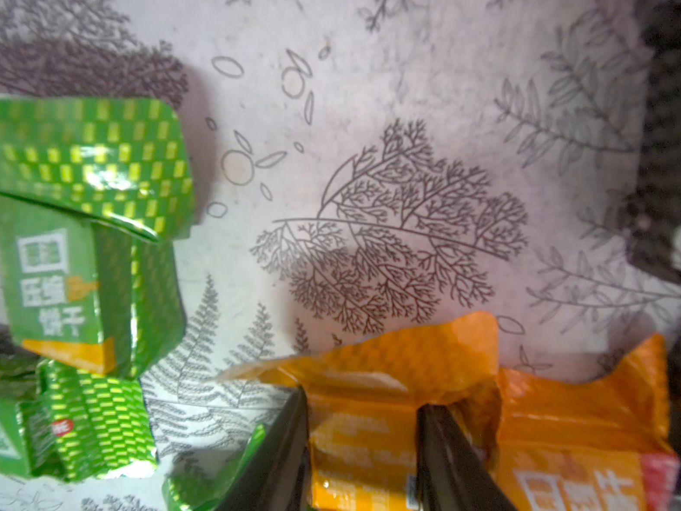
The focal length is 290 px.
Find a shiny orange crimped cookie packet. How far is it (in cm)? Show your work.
Position in the image: (583, 453)
Edges: (497, 442), (668, 422)
Span in pixels = √((668 - 497)² + (442 - 422)²) = 172 px
Physical span ≈ 4.2 cm
Depth = focal length × physical span / span in pixels = 290 × 4.2 / 172 = 7.1 cm
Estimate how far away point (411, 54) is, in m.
0.07
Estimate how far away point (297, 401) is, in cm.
8.7
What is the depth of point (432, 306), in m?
0.09
